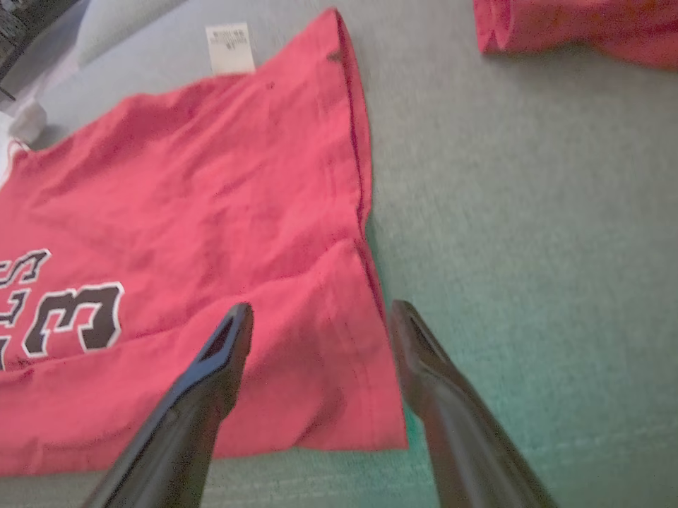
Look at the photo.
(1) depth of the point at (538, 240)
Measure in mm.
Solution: 139
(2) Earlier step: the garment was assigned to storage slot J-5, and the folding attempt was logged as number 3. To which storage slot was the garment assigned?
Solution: J-5
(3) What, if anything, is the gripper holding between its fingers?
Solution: Nothing is held between them.
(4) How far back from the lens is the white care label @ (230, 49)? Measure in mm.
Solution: 231
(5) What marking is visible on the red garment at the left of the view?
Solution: Black lettering with white outlines
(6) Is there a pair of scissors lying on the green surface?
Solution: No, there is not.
